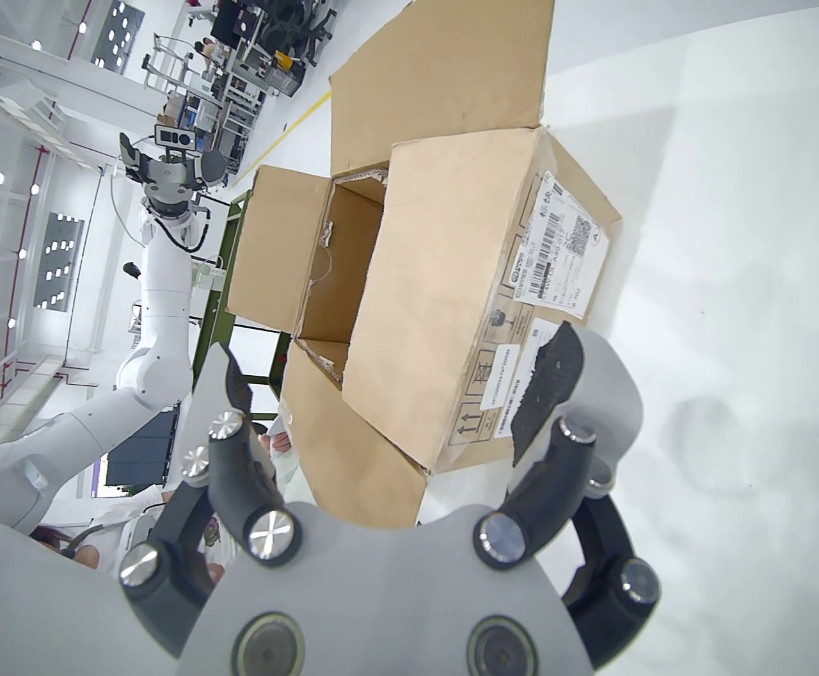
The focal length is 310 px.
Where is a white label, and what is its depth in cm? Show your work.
Location: (504, 362)
Opposite edges: (491, 408), (509, 344)
Size in the image = sqrt((509 - 491)^2 + (408 - 344)^2) = 66 px
Actual size: about 5.0 cm
Distance = focal length * actual size / size in the image = 310 * 5.0 / 66 = 23.5 cm
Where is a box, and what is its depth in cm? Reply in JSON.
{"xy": [393, 266], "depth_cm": 25.0}
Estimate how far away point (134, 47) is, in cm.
426.6
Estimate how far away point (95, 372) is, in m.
5.072
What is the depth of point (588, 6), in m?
0.956
